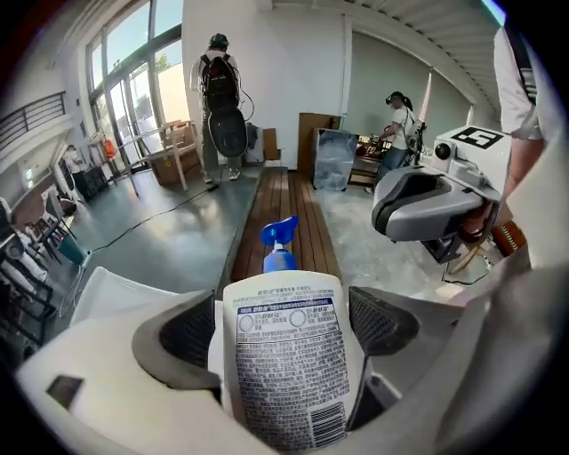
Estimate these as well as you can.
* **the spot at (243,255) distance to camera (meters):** 0.9
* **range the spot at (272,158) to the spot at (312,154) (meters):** 0.7
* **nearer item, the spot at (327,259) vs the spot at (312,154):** spot at (327,259)
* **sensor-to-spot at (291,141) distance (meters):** 2.1
